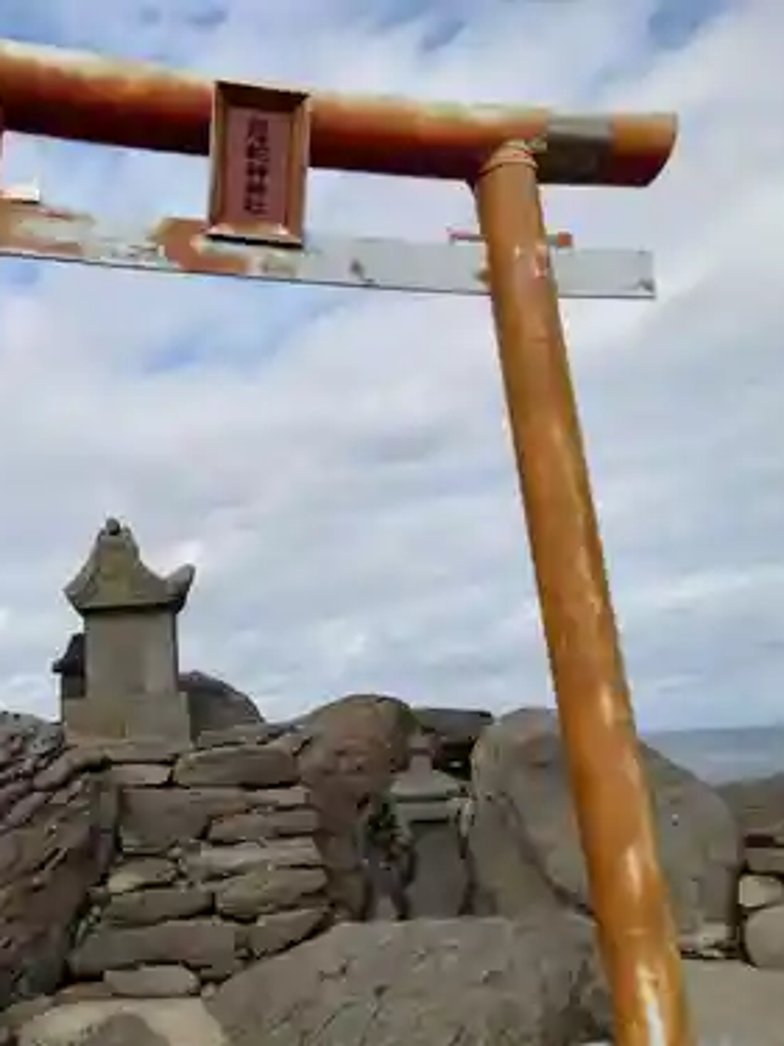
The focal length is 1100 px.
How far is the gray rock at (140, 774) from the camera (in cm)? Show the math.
Endpoints: (109, 774), (171, 774)
Real span ≈ 36.2 cm
Apparent span = 171 - 109 = 62 px
Distance = focal length · real span / apparent span = 1100 · 36.2 / 62 = 642.3 cm
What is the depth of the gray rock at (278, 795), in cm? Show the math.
Endpoints: (249, 800), (308, 794)
Real span ≈ 34.7 cm
Apparent span = √((308 - 249)² + (800 - 794)²) = 59 px
Distance = focal length · real span / apparent span = 1100 · 34.7 / 59 = 646.9 cm
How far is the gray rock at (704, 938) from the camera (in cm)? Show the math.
Endpoints: (679, 940), (735, 940)
Real span ≈ 31.2 cm
Apparent span = 735 - 679 = 56 px
Distance = focal length · real span / apparent span = 1100 · 31.2 / 56 = 612.9 cm
